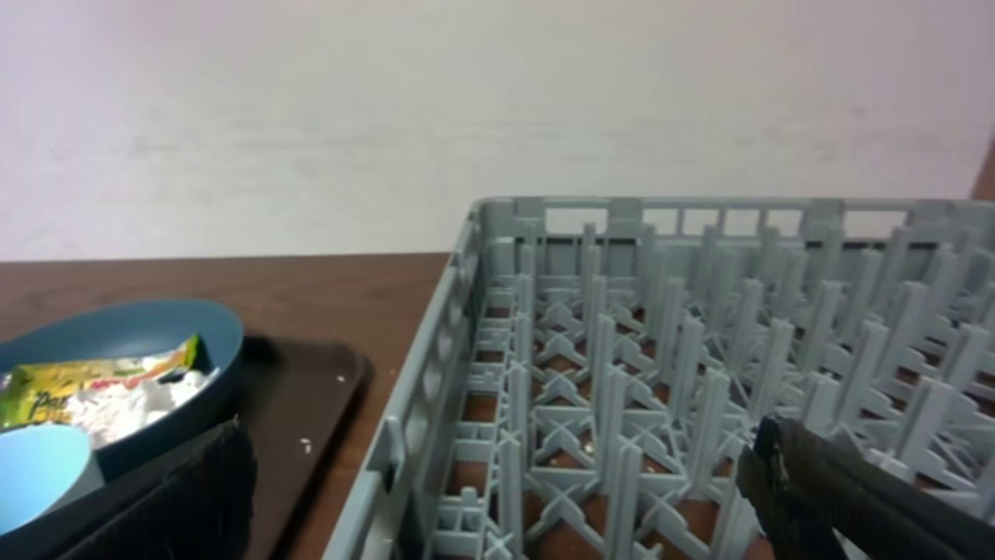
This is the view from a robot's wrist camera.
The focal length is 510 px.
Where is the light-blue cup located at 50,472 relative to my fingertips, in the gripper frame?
Left by 21.3 cm; down by 11.4 cm; forward by 10.6 cm
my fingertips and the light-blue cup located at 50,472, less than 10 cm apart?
No
